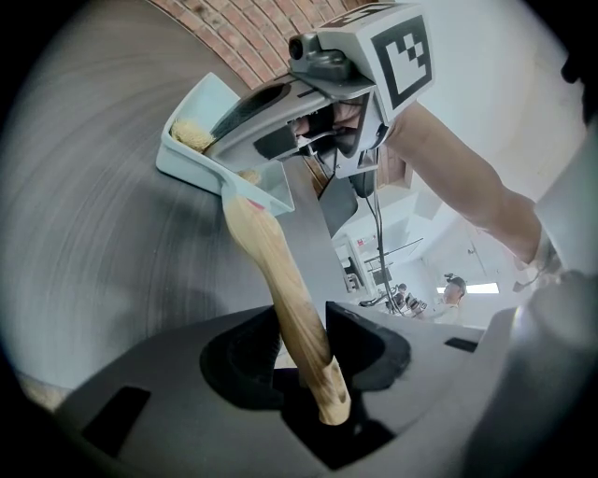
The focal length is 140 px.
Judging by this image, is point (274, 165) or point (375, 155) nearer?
point (375, 155)

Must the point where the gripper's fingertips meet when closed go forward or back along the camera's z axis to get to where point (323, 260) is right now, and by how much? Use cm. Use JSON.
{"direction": "forward", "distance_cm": 23.4}

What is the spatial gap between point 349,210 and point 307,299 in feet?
3.469

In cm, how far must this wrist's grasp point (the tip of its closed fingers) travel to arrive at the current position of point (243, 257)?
7.2

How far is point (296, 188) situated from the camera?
373 millimetres

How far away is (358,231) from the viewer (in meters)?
1.295

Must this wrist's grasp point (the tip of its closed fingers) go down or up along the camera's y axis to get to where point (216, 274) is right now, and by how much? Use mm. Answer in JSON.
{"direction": "up", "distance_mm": 25}

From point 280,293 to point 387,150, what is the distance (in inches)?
43.86

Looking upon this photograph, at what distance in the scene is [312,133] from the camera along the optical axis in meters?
0.094

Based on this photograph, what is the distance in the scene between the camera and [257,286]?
0.128 metres

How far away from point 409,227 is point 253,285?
1.900 metres

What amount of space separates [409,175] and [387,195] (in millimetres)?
245

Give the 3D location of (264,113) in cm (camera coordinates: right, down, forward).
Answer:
(-2.1, -7.5, 6.8)

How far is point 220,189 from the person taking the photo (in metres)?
0.115

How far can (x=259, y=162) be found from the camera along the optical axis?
9.8cm

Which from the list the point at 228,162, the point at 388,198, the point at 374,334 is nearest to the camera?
the point at 374,334

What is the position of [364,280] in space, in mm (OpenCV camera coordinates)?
(537, 367, 1081)

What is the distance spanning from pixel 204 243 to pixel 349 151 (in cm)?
13.6

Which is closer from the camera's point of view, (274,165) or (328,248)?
(274,165)

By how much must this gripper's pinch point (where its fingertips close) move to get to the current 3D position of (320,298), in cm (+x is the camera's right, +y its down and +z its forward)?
(3.0, 6.0, 13.5)

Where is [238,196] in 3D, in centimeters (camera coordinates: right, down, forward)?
(-4.5, -3.0, 9.8)

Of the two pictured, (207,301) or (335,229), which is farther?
(335,229)

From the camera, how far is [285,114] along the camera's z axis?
67 millimetres

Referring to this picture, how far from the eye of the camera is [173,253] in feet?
0.227

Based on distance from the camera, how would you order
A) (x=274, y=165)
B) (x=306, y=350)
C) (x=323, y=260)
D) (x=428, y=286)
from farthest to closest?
(x=428, y=286) → (x=323, y=260) → (x=274, y=165) → (x=306, y=350)

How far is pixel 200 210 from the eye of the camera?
0.100 m
